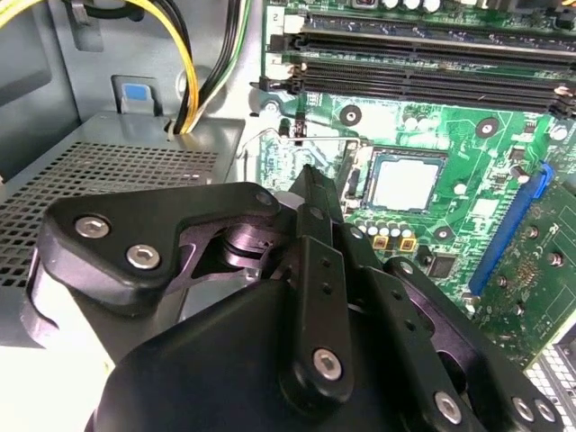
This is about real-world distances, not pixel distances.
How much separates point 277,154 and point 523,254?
6.22 inches

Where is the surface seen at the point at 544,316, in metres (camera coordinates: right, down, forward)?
(0.139, 0.056, 0.190)

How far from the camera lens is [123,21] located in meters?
0.18

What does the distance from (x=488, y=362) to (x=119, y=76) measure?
0.700 feet

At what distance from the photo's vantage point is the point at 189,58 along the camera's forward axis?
0.489 ft

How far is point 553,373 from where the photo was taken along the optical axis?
0.26 m

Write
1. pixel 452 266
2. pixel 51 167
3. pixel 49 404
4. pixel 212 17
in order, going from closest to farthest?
pixel 49 404 → pixel 51 167 → pixel 212 17 → pixel 452 266

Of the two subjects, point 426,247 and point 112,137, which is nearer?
point 112,137

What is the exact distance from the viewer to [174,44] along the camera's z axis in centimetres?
18.6

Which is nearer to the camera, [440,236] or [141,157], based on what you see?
[141,157]

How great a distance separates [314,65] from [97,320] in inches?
5.92

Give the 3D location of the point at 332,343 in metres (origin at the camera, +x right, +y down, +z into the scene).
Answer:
(0.009, 0.025, 0.069)

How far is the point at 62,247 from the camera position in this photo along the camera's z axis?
66 millimetres

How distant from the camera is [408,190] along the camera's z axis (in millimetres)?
214

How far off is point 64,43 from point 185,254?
0.533 feet

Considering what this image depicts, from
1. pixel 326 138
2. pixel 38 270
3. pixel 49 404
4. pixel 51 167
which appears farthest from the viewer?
pixel 326 138

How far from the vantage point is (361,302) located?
10.0cm

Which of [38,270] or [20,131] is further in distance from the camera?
[20,131]

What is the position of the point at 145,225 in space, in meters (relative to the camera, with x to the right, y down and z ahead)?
(-0.032, 0.003, 0.080)

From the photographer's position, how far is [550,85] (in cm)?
17.4

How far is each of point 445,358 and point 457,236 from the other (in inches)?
6.10

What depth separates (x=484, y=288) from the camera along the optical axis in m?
0.25

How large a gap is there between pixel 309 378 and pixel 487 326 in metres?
0.23
